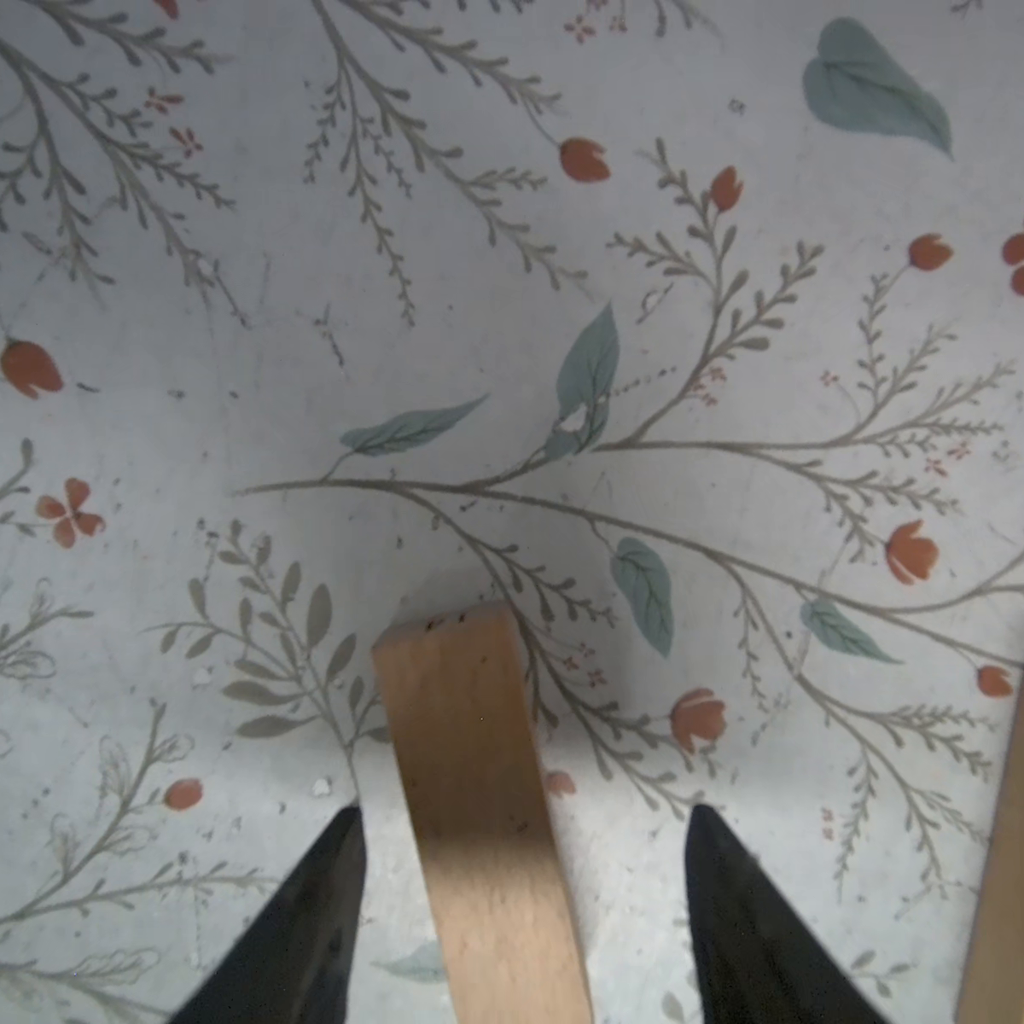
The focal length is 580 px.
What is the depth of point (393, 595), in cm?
11.4
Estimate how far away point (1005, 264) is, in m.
0.11
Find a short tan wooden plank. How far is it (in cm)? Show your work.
Position in the image: (445, 663)
Endpoints: (416, 840), (547, 812)
Size in pixels = √((547 - 416)² + (840 - 812)²) = 134 px
Actual size ≈ 2.4 cm
Depth = focal length × actual size / size in pixels = 580 × 2.4 / 134 = 10.4 cm
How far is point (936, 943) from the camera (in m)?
0.12
